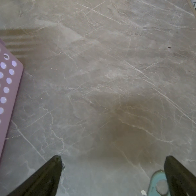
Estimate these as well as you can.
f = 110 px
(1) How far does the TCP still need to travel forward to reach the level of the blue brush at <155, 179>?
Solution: Around 0.026 m
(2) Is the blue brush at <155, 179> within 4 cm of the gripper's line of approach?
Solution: Nope
